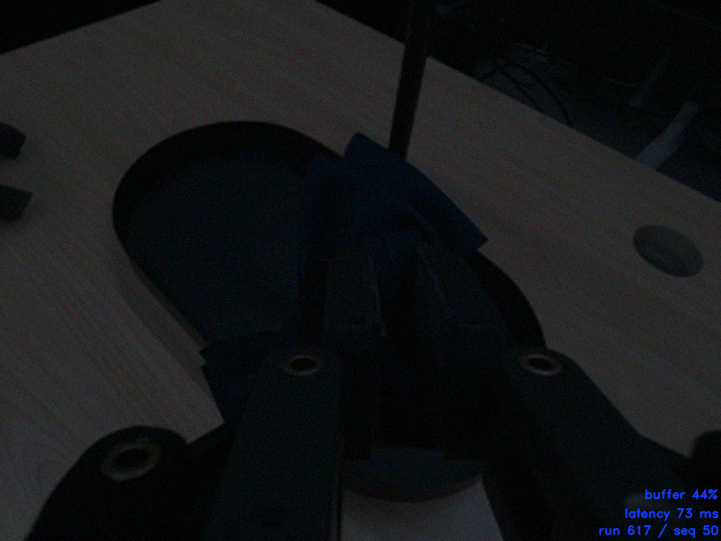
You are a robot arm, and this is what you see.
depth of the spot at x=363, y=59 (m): 0.48
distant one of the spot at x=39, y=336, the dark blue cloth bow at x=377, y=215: spot at x=39, y=336
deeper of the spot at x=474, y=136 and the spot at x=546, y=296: spot at x=474, y=136
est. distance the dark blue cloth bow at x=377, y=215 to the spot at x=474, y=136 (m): 0.32
